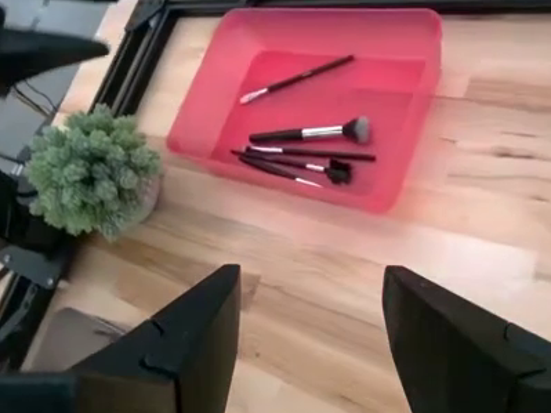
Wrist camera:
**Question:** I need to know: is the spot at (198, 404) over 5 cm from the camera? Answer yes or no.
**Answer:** Yes

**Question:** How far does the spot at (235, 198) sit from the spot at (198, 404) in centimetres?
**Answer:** 44.9

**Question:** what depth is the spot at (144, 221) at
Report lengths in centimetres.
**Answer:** 56.8

